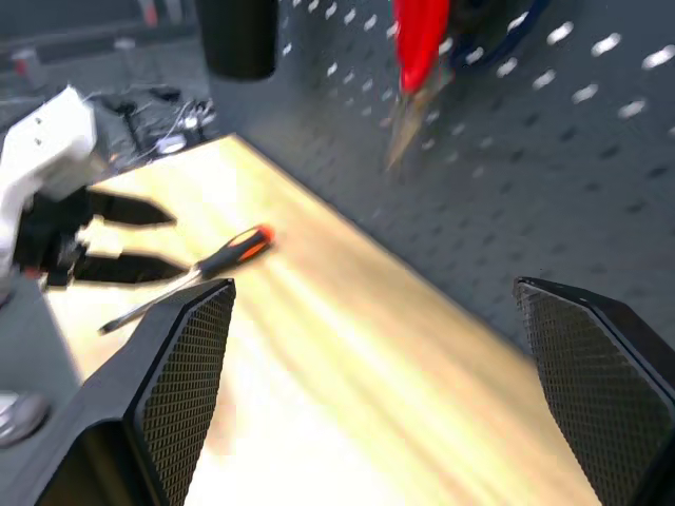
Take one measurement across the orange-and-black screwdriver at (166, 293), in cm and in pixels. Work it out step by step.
Physical span ≈ 18.5 cm
Opposite edges: (101, 332), (272, 230)
Span in pixels = √((272 - 101)² + (332 - 230)²) = 199 px
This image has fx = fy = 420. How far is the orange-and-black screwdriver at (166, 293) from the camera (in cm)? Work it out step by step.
Depth = focal length × physical span / span in pixels = 420 × 18.5 / 199 = 39.0 cm
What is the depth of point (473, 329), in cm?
36.0
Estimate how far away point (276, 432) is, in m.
0.301
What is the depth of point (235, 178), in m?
0.542
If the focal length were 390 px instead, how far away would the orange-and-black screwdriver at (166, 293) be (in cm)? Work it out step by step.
Depth = focal length × physical span / span in pixels = 390 × 18.5 / 199 = 36.3 cm
